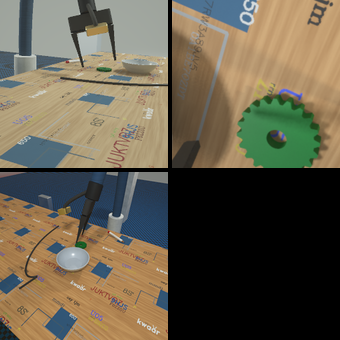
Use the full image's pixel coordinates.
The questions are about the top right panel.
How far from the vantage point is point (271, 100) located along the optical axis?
0.476 feet

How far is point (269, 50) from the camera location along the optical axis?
13.7cm

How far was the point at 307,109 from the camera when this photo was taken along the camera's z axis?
139 mm

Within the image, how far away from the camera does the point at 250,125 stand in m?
0.148

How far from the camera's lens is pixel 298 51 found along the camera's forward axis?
0.130m

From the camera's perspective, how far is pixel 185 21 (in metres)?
0.152

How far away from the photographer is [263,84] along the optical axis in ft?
0.475
